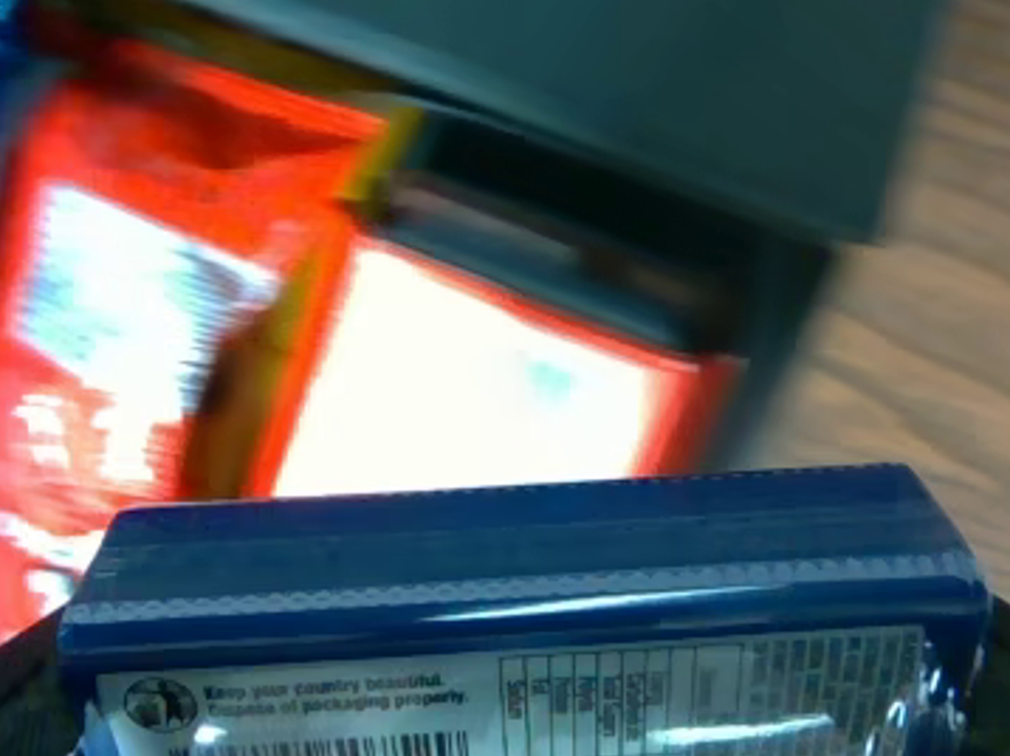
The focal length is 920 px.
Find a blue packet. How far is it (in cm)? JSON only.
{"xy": [658, 650], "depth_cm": 7.0}
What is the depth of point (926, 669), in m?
0.073
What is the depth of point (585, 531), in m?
0.075
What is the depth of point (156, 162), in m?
0.165
